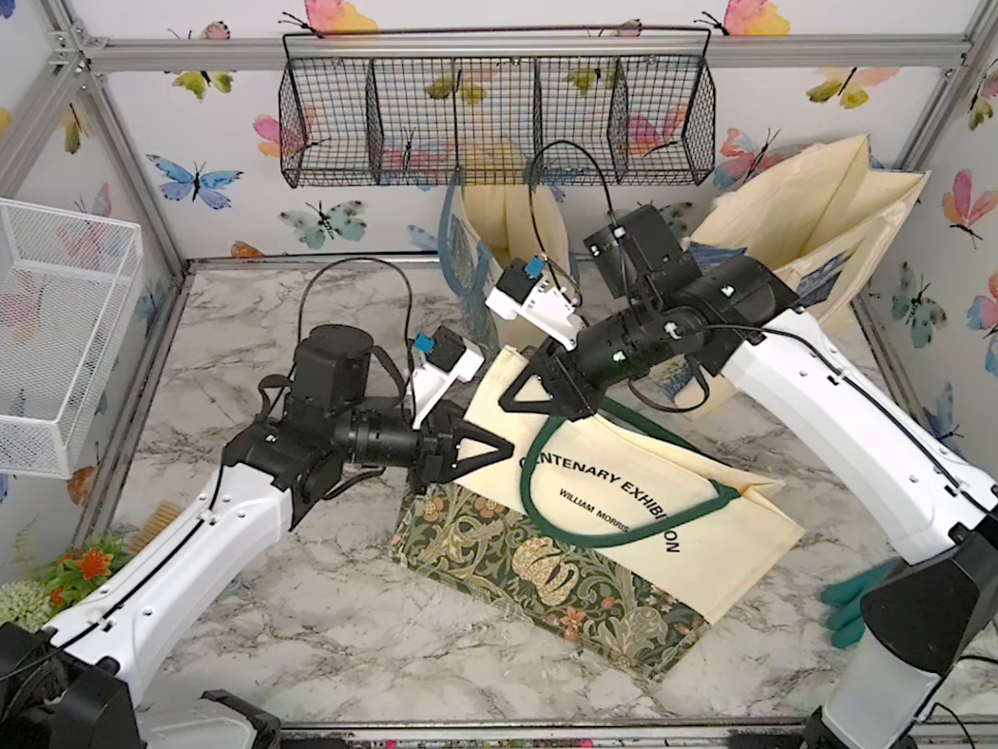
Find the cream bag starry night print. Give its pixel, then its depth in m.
(829, 201), 1.072 m
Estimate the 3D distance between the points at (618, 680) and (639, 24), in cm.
82.6
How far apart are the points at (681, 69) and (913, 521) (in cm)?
68.0
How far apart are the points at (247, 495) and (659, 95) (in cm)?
75.3
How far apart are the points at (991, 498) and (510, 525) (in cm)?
41.6
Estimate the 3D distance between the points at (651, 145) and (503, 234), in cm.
27.3
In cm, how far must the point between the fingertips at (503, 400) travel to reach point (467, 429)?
5.4
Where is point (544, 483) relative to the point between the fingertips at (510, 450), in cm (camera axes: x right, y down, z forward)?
3.5, 3.7, 1.9
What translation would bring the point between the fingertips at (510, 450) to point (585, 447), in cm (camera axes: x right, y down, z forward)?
7.0, -0.7, -2.7
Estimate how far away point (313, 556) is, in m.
0.91
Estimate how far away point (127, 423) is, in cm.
109.9
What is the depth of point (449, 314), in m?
1.17
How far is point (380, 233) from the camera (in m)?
1.25
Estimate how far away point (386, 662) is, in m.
0.83
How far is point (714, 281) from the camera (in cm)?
53.5
